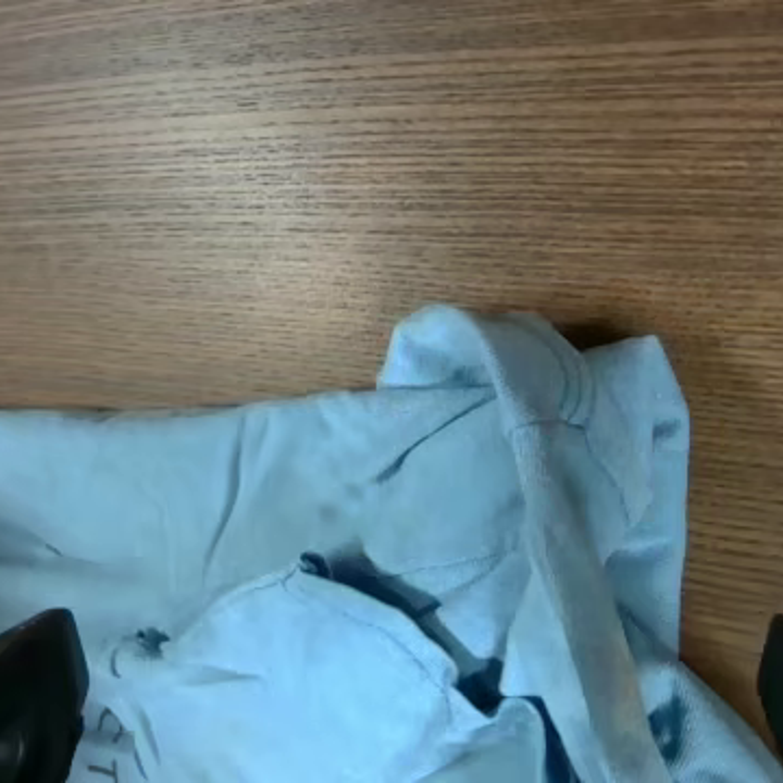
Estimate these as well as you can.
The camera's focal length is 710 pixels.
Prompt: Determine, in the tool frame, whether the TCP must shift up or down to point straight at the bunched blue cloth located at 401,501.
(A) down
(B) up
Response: (A) down

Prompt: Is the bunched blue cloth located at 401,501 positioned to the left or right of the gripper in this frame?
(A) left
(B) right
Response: (A) left

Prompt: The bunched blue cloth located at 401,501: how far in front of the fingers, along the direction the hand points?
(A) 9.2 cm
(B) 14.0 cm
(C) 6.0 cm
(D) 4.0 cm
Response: (A) 9.2 cm

